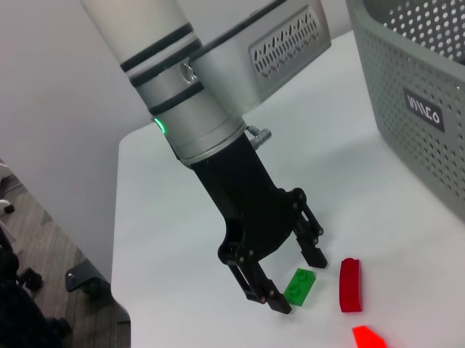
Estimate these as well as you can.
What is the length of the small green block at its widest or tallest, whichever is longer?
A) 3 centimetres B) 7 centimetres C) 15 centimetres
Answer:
A)
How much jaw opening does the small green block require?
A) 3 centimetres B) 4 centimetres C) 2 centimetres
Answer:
C)
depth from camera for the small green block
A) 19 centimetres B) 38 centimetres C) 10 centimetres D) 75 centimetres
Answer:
B)
